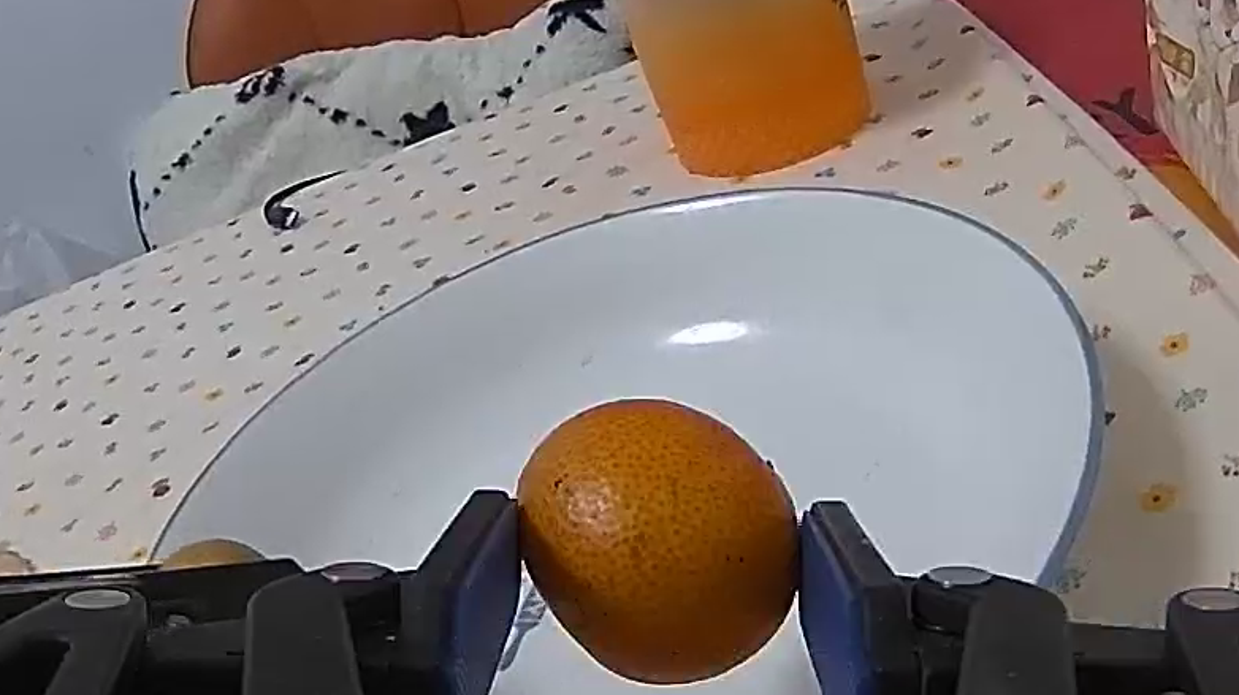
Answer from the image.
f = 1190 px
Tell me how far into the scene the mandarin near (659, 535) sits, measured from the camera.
5.2 in
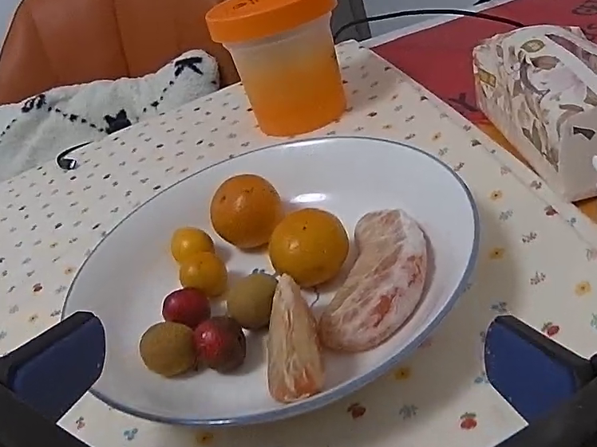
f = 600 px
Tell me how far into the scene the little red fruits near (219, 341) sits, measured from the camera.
9.9 in
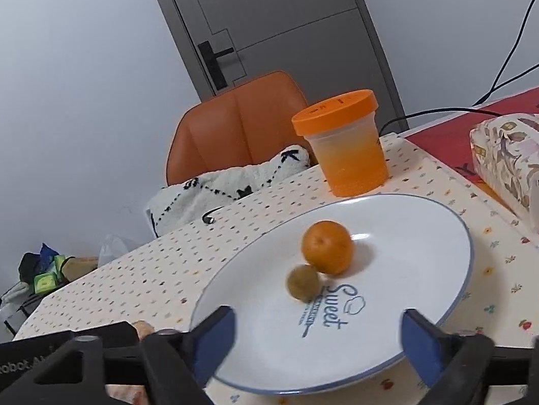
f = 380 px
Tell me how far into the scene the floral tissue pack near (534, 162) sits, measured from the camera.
9.5 in
